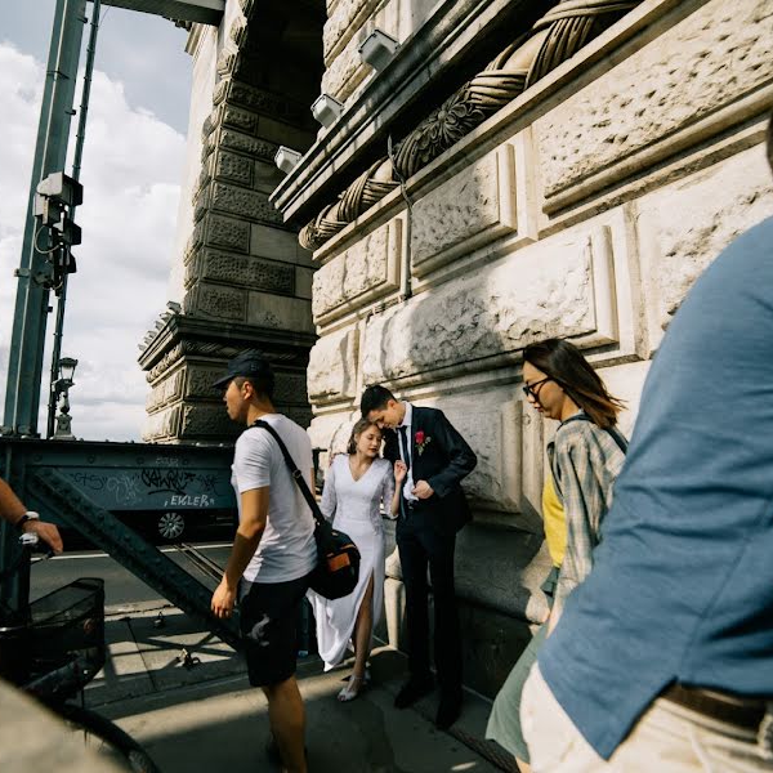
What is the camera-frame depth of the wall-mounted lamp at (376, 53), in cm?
380.3
